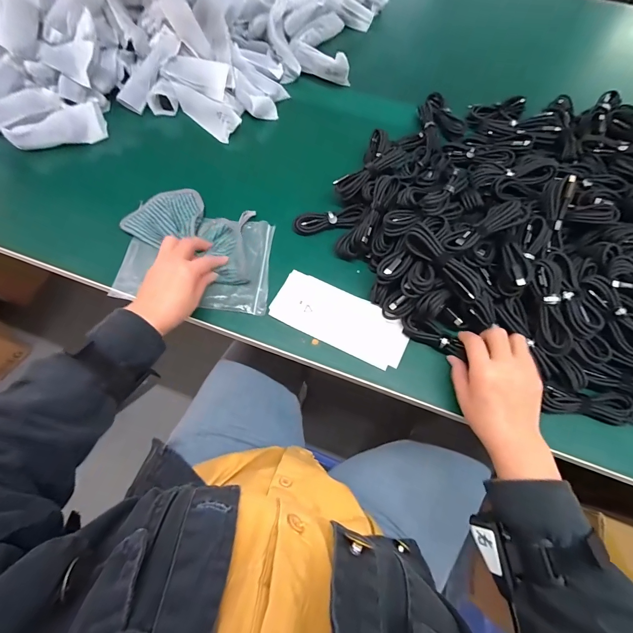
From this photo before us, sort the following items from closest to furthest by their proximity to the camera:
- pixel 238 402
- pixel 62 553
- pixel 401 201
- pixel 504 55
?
pixel 62 553 < pixel 401 201 < pixel 238 402 < pixel 504 55

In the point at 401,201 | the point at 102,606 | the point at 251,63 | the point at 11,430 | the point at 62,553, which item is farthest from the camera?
the point at 251,63

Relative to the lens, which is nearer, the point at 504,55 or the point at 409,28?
the point at 409,28

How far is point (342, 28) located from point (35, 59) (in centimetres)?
55.1

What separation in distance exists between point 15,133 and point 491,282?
76.0 centimetres

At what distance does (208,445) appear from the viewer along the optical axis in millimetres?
430

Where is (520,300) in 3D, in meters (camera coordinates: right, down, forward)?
(0.252, -0.019, 0.410)

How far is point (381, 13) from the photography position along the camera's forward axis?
734mm

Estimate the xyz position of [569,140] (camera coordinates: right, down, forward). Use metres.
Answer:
(0.384, -0.267, 0.506)

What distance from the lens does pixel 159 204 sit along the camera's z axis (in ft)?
1.64

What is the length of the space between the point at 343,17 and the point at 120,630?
2.966 ft

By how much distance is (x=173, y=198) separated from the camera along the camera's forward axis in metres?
0.51

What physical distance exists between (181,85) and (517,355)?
2.189ft

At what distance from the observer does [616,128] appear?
1.741 ft

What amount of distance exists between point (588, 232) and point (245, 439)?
0.54m

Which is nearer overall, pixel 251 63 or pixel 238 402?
pixel 238 402

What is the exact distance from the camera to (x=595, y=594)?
0.26m

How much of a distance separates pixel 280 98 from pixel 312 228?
0.29 meters

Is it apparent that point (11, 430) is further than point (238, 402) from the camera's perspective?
No

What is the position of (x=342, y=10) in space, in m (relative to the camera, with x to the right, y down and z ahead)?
(0.052, -0.605, 0.658)

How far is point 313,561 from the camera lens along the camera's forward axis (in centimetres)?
20.5

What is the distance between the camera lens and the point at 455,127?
571 mm

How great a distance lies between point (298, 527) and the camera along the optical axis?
0.22 metres
